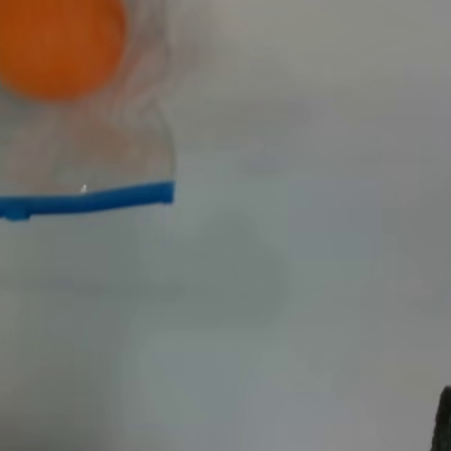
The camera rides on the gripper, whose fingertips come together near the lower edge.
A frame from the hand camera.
> Estimate how far from the lens the orange located at (x=51, y=36) is.
Options: 55.9 inches | 114.7 inches | 27.2 inches | 13.3 inches
13.3 inches
> Lateral offset, tool tip to the orange located at (x=51, y=36)?
Options: right: 1.6 inches | left: 1.6 inches
left: 1.6 inches
> In the gripper's frame of reference, is the orange located at (x=51, y=36) up or down from the jaws' axis, and how much?
Options: down: 1.8 inches | up: 1.8 inches
up: 1.8 inches
